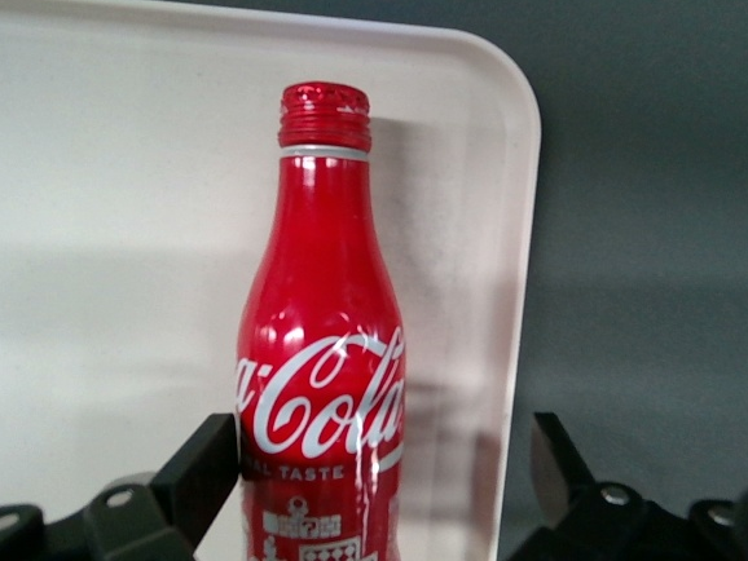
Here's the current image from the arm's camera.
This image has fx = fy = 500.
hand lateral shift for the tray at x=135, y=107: left 0.09 m
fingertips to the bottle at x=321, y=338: 0.04 m
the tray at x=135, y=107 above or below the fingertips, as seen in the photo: above
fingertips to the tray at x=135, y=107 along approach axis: 0.04 m
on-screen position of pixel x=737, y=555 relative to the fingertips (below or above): below
